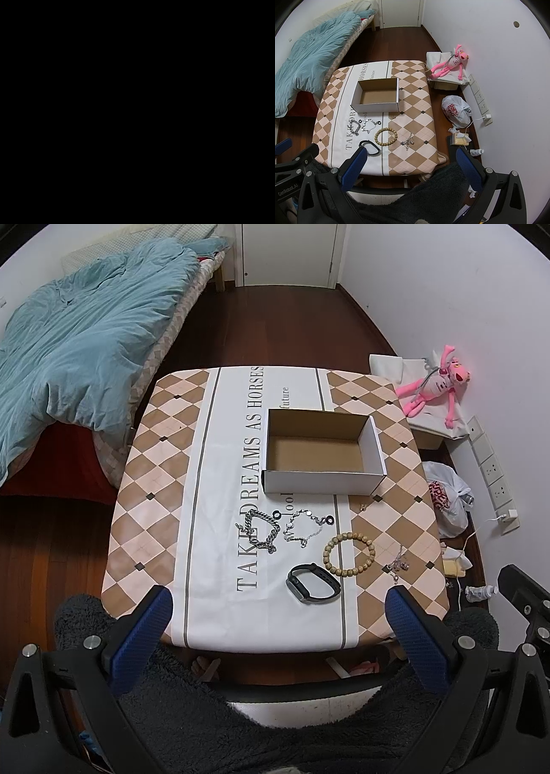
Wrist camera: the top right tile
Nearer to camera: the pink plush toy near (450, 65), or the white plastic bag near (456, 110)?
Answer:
Pretty sure it's the white plastic bag.
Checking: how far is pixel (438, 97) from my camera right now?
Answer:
39 inches, roughly.
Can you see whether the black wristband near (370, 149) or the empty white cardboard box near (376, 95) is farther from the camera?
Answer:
That's the empty white cardboard box.
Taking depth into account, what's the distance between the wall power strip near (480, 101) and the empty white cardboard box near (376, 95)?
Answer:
I'd say 29 inches.
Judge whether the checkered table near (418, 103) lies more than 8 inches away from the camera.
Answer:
Yes.
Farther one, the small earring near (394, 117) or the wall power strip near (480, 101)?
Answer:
The wall power strip is further away.
